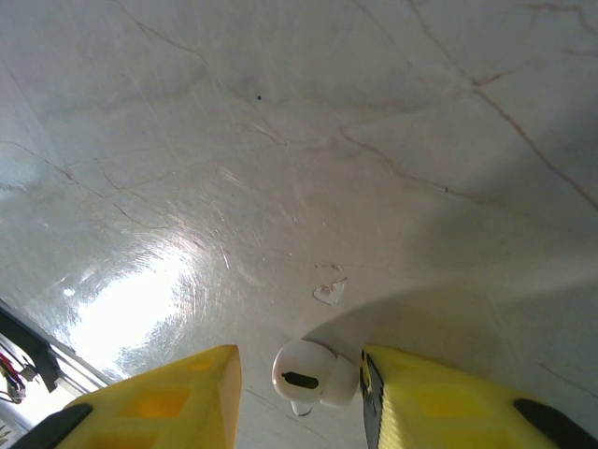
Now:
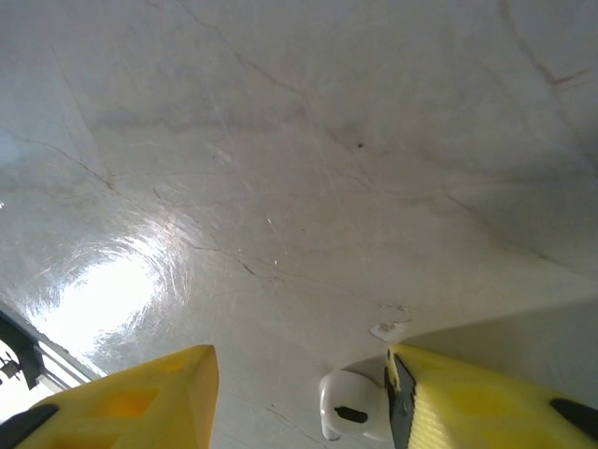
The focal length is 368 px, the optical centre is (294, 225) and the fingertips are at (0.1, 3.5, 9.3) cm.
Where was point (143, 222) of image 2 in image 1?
[103, 208]
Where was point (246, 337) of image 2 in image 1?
[212, 316]
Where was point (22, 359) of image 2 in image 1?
[38, 363]
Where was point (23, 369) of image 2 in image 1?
[40, 372]
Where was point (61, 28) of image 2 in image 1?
out of view
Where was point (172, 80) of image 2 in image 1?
[93, 60]
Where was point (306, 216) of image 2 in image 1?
[232, 180]
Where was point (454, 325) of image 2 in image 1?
[386, 278]
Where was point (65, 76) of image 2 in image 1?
[10, 71]
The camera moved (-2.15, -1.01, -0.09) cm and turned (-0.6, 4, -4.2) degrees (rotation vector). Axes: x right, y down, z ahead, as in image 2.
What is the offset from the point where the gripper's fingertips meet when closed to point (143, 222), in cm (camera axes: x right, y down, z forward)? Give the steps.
In image 1: (103, 208)
Lens distortion: small
With the camera's turn undone = (103, 208) rotated by (0.6, -4, 4.2) degrees = (71, 188)
Parallax in x = 71 - 143 = -72 px
Pixels from centre = 71 - 294 = -223 px
Depth = (focal length * move right - pixels from centre * move ahead) / parallax = (368 * (-2.15) - (-223) * (-0.09)) / (-72) = (-791.2 - 20.07) / (-72) = -811.27 / (-72) = 11.3 cm
Right of the camera = (x - centre x) * depth / focal length = (143 - 294) * 11.3 / 368 = -4.6 cm
Down from the camera = (y - centre y) * depth / focal length = (222 - 225) * 11.3 / 368 = -0.1 cm
From the fingertips = (right, down, depth) - fingertips = (-4.6, -0.1, 11.3) - (0.1, 3.5, 9.3) = (-4.7, -3.6, 2.0) cm
If I closed now, would that point be between the fingertips? no
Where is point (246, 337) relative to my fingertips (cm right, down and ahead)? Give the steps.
In image 1: (212, 316)
Lens distortion: small
With the camera's turn undone = (212, 316) rotated by (0.6, -4, 4.2) degrees = (178, 306)
Parallax in x = 178 - 246 = -68 px
Pixels from centre = 178 - 294 = -116 px
Depth = (focal length * move right - pixels from centre * move ahead) / parallax = (368 * (-2.15) - (-116) * (-0.09)) / (-68) = (-791.2 - 10.44) / (-68) = -801.64 / (-68) = 11.8 cm
Right of the camera = (x - centre x) * depth / focal length = (246 - 294) * 11.8 / 368 = -1.5 cm
Down from the camera = (y - centre y) * depth / focal length = (337 - 225) * 11.8 / 368 = 3.6 cm
From the fingertips = (right, down, depth) - fingertips = (-1.5, 3.6, 11.8) - (0.1, 3.5, 9.3) = (-1.6, 0.1, 2.5) cm
If I closed now, would that point be between the fingertips? no
